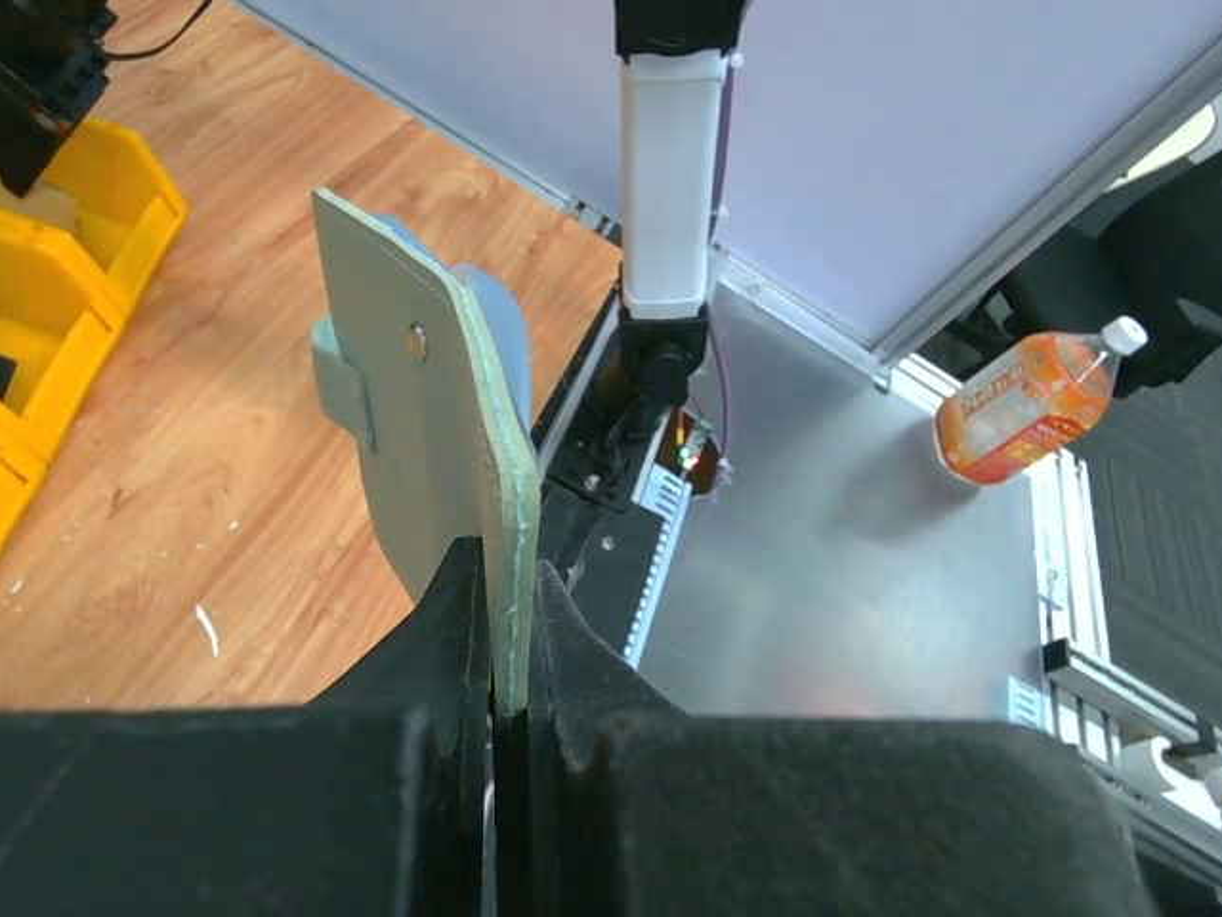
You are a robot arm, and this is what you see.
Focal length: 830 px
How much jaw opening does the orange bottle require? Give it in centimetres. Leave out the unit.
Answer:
10.0
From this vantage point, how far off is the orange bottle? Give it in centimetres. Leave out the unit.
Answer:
75.9
